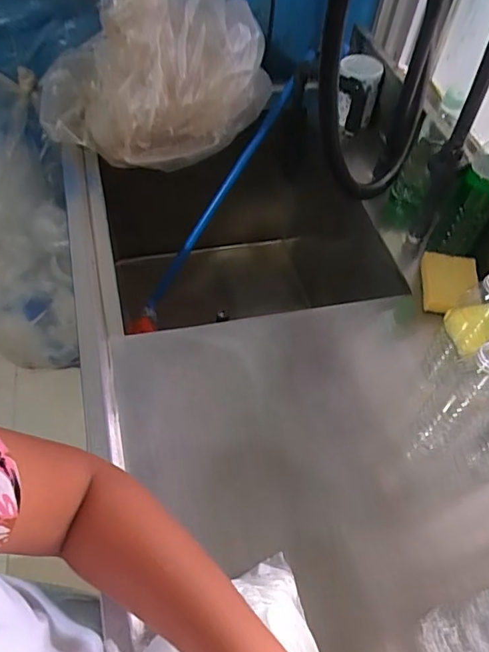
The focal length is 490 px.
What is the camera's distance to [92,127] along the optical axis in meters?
0.979

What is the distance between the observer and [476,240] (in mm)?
749

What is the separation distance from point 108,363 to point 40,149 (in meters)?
0.837

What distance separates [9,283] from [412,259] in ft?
3.697

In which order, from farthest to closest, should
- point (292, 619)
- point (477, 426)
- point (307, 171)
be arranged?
1. point (307, 171)
2. point (477, 426)
3. point (292, 619)

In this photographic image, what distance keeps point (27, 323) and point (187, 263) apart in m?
0.570

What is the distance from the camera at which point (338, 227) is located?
132.2 centimetres

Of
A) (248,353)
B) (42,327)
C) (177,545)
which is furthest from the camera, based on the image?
(42,327)

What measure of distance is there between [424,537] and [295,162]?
33.81 inches

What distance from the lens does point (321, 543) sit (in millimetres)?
525

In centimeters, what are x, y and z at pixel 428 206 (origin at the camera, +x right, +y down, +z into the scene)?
(28.1, -18.0, 78.1)

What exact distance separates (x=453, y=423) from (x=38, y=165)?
113.1 cm

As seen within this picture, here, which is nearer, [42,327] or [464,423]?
[464,423]

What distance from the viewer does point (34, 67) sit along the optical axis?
1.267m

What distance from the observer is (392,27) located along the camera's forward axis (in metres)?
1.088

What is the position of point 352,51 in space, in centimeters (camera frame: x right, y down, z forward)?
(20.6, -52.0, 100.9)

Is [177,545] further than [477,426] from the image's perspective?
No

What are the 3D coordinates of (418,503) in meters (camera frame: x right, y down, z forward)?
(0.225, 0.230, 0.615)

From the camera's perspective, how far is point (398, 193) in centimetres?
86.5

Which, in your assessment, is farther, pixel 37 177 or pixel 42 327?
pixel 42 327

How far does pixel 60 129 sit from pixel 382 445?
2.708 ft

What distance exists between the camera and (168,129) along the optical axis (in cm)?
94.8

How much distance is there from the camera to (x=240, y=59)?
37.60 inches
